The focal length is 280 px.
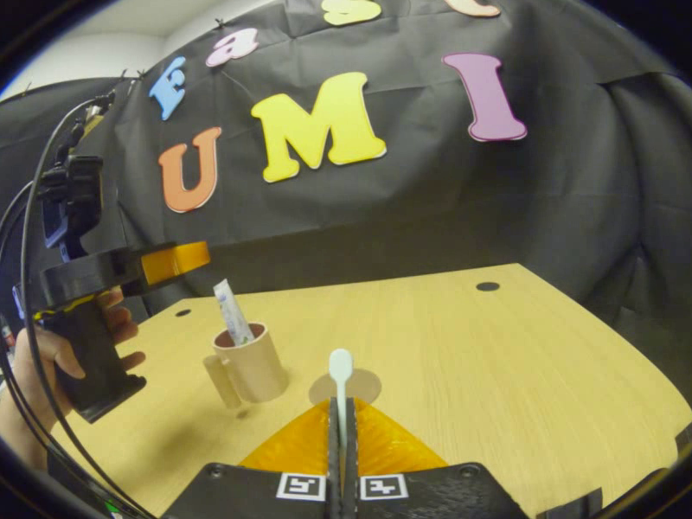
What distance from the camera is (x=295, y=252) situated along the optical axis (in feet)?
2.546

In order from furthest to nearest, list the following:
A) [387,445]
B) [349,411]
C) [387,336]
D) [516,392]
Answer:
[387,336]
[516,392]
[349,411]
[387,445]

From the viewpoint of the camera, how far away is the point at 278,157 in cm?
73.8

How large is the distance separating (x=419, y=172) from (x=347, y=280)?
0.379 meters

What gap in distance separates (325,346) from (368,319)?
11.1 cm

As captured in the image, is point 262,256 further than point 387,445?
Yes

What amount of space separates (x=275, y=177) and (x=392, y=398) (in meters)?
0.697

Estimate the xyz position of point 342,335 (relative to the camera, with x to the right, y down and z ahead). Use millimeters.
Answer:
(-5, 149, 467)

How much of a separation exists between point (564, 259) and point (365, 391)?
67.1cm

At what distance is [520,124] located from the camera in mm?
527

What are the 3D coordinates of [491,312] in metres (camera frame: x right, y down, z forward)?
(0.258, 0.103, 0.435)

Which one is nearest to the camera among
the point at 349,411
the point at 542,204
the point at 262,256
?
the point at 349,411

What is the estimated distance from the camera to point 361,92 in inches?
25.11

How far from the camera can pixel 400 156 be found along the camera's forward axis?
645mm

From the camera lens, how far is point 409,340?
408 millimetres

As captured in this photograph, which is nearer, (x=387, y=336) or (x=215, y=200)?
(x=387, y=336)

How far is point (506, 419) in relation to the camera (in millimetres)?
204

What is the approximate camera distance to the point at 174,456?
0.196m

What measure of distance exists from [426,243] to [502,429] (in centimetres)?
55.0

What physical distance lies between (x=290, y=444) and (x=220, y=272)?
34.04 inches

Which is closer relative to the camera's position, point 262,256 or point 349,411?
point 349,411

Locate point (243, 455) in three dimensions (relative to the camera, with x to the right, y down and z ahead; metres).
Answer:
(-0.111, 0.235, 0.211)

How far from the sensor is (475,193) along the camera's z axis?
24.49 inches
